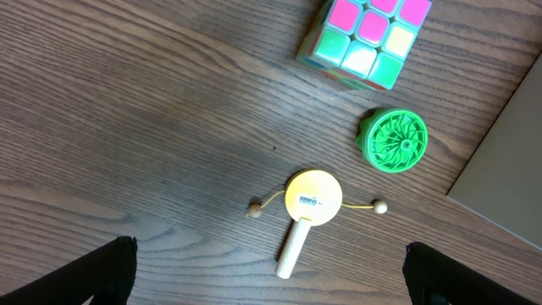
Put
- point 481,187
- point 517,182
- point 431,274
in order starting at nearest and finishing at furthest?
point 431,274 < point 517,182 < point 481,187

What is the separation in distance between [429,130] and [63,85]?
0.302m

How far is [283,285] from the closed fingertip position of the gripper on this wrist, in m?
0.197

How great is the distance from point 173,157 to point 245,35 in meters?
0.114

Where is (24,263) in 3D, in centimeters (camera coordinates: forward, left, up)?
(24.0, 21.8, -9.6)

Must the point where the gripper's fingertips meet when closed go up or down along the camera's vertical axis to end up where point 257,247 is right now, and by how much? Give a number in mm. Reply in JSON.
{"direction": "down", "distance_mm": 54}

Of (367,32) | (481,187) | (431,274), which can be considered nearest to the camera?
(431,274)

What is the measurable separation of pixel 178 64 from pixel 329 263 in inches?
8.81

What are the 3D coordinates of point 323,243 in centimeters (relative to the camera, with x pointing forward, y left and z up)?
(26.0, -4.8, -8.5)

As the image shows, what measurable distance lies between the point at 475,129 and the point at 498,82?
43 millimetres

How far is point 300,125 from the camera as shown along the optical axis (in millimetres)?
231

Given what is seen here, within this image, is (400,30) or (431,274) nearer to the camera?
(431,274)

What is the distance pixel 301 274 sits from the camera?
26.6cm

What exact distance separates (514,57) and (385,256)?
0.687 ft

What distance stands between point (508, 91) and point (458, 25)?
0.251 feet

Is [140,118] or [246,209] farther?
[246,209]

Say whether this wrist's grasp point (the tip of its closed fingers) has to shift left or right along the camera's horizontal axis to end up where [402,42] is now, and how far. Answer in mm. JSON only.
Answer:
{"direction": "right", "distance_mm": 80}

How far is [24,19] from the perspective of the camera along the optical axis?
0.643ft

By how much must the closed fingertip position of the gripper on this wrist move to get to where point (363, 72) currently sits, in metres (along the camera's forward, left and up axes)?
(0.074, -0.057, 0.084)

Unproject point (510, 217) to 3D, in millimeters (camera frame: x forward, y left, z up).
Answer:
(197, -172, -46)

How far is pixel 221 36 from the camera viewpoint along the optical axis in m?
0.209

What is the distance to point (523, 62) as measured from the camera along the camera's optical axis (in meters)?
0.233

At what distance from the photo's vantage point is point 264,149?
0.233 m

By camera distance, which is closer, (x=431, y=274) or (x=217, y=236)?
(x=431, y=274)

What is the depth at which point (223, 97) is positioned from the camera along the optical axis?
0.722ft

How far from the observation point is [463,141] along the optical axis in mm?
246

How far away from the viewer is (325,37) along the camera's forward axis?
6.40 inches
